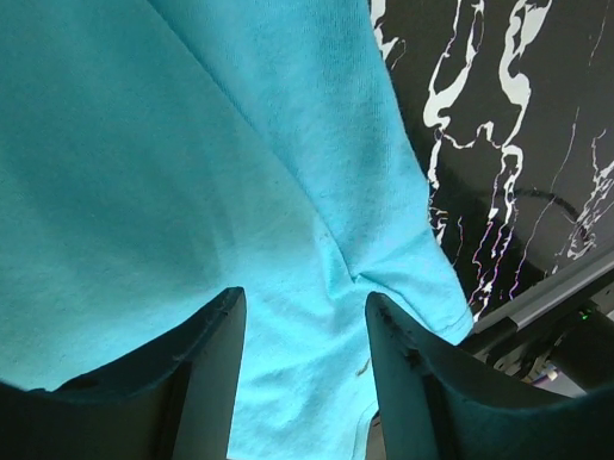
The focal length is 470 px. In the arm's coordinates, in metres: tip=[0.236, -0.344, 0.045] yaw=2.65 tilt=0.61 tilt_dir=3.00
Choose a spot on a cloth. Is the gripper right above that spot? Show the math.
Cloth: at (165, 128)
Where the gripper would land: (268, 258)
Offset right in the picture ~ -0.027 m
Offset up in the picture ~ 0.056 m
Picture right, in the arm's axes = (cos(yaw), sin(yaw)) = (cos(2.65), sin(2.65)) = (-0.882, 0.472)
Picture up, in the arm's axes = (-sin(yaw), cos(yaw)) = (-0.472, -0.882)
Move = offset right * picture right + offset up * picture up = -0.027 * (-0.882, 0.472) + 0.056 * (-0.472, -0.882) = (-0.003, -0.062) m
New position = tip + move = (0.236, -0.344) + (-0.003, -0.062) = (0.233, -0.406) m
Distance to move = sqrt((-0.003)**2 + (-0.062)**2) = 0.062 m
Lined up (within 0.02 m)? 0.062 >= 0.02, so no
